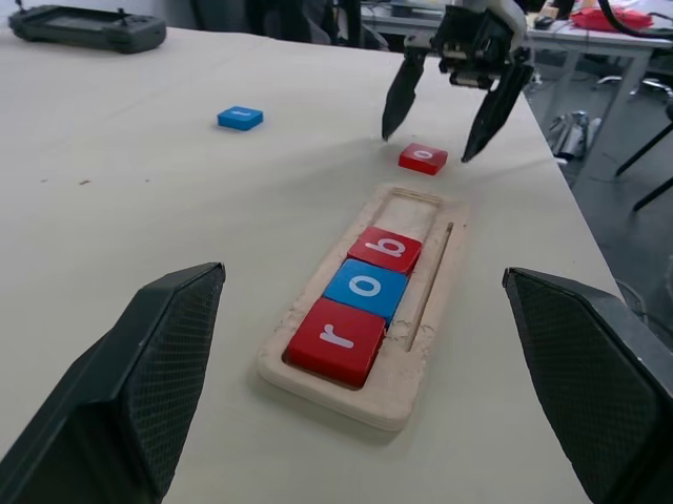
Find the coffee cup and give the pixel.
I don't see any coffee cup in this image.
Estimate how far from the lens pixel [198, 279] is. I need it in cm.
8.6 cm
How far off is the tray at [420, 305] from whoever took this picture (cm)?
20.1 cm
